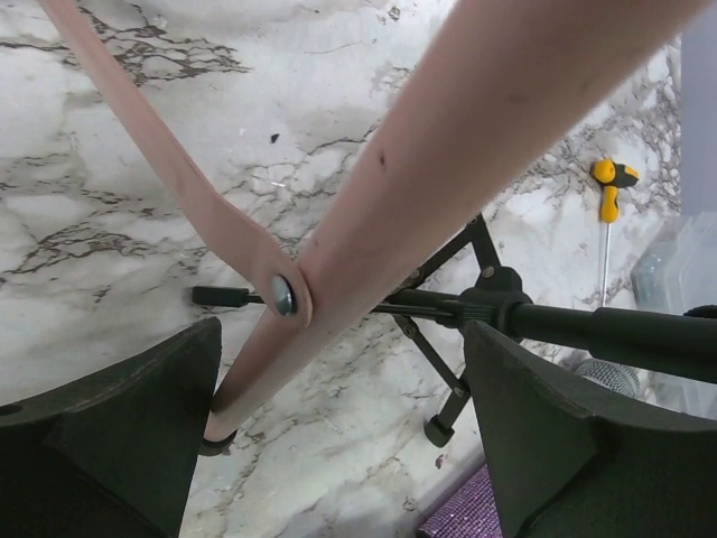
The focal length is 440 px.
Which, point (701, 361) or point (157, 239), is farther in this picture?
point (157, 239)

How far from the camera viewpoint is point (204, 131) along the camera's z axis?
0.610ft

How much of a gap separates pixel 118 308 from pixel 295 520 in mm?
139

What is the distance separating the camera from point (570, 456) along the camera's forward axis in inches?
2.93

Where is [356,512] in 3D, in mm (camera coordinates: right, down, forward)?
(-3, 136, 249)

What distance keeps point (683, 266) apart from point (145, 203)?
489 millimetres

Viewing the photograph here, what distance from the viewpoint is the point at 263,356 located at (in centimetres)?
10.6

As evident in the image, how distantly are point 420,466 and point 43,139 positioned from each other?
259mm

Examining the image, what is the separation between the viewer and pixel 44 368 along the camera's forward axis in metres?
0.16

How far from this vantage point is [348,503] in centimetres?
24.5

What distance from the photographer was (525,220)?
1.102ft

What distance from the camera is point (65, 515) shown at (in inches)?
2.80

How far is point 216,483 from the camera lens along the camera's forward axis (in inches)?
7.78

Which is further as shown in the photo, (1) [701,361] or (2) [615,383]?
(2) [615,383]

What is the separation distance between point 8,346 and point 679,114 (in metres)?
0.67

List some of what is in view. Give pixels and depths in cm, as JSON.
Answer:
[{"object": "screwdriver", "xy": [608, 185], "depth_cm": 40.0}]

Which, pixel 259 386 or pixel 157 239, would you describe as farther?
pixel 157 239

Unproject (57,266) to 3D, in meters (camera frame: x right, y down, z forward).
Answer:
(-0.110, -0.003, 0.157)
